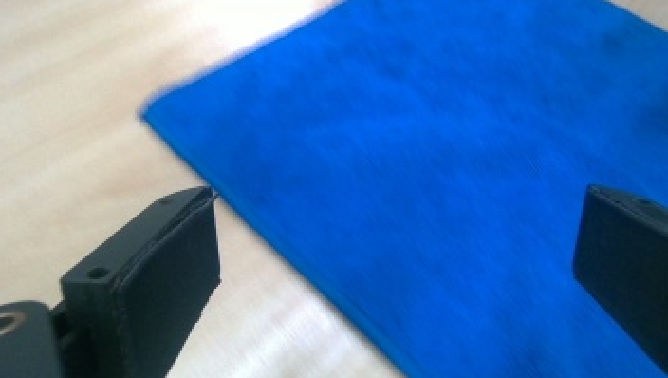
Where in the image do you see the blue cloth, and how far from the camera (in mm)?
(481, 164), 213 mm

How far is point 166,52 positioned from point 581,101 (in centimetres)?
25.5

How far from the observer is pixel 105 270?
0.07m

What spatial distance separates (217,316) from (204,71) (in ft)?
0.48

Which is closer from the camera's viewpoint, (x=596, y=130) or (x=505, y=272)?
(x=505, y=272)

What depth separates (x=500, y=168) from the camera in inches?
8.31

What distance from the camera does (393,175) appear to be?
209 millimetres

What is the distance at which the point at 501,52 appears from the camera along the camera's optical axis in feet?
0.86

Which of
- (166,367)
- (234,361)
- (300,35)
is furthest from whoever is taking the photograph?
(300,35)

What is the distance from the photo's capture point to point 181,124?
0.738 feet

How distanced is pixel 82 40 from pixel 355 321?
23.9 centimetres

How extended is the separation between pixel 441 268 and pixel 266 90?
0.14 meters

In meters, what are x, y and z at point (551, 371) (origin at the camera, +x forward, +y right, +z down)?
(0.161, 0.087, 0.073)

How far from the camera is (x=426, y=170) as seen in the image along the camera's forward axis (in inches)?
8.30

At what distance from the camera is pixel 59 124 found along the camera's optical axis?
225mm

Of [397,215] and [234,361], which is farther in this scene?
[397,215]

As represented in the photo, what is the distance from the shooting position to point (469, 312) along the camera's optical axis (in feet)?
0.57

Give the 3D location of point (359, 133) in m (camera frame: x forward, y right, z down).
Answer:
(0.223, 0.014, -0.030)
